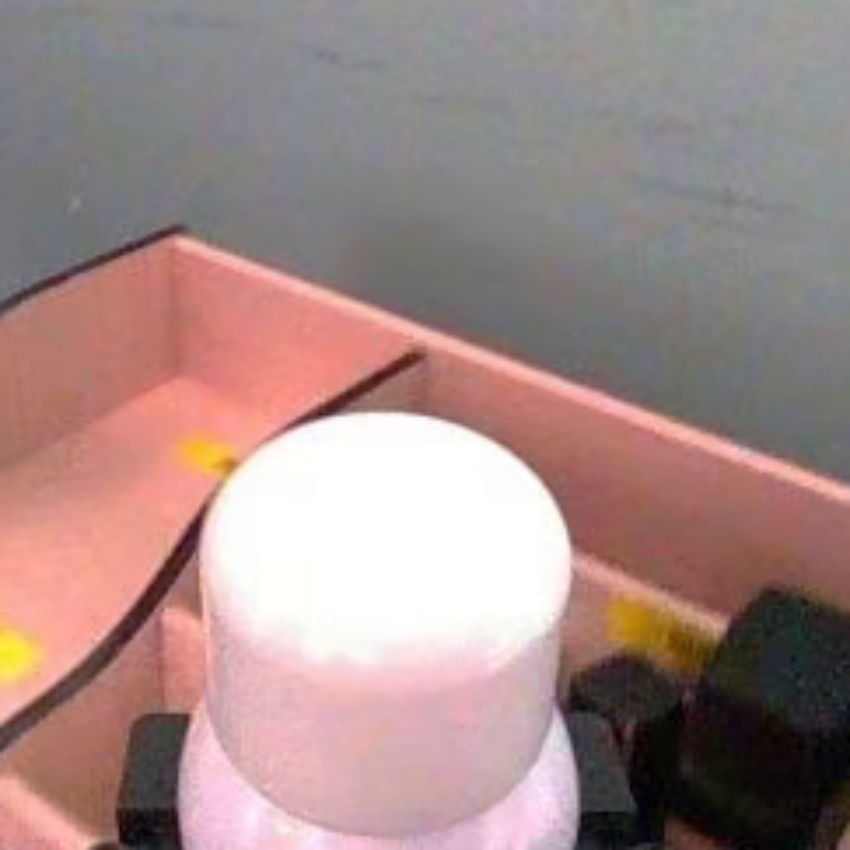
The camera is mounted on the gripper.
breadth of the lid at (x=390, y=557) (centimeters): 2.7
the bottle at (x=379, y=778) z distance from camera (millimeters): 103
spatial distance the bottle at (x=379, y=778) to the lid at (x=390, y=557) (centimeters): 1.7
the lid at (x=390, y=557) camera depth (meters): 0.103
